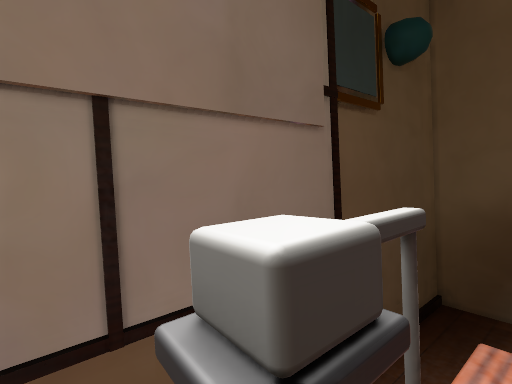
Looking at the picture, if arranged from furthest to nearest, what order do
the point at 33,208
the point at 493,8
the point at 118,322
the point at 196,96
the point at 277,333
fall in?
the point at 493,8 → the point at 196,96 → the point at 118,322 → the point at 33,208 → the point at 277,333

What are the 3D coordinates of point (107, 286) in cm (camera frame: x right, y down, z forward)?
(-43.6, 27.7, 79.7)

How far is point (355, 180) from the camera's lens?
1.809 m

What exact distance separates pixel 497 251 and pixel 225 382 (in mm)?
3002

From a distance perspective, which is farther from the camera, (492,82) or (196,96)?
(492,82)

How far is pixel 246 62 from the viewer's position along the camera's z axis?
1088mm

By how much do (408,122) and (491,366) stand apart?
2.018 meters

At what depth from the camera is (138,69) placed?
83.4cm

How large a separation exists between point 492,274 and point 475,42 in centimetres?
200.0

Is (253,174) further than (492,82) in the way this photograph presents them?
No

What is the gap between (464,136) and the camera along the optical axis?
7.987 feet

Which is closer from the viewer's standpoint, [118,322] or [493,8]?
[118,322]

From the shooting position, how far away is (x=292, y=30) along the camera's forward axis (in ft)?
4.100

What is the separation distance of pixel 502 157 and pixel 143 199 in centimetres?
277.6

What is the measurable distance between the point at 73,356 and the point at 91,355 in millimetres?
45

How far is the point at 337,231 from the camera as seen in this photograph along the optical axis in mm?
191

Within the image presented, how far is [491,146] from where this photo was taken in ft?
7.522

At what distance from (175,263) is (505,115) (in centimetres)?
277.8

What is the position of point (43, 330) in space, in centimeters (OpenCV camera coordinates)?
(-55.9, 36.4, 71.5)

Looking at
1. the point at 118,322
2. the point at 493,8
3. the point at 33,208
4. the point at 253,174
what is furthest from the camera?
the point at 493,8

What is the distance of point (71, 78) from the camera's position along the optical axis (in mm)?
729

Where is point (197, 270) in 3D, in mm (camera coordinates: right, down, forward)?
(-48, 64, 222)

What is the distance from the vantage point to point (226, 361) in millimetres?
178
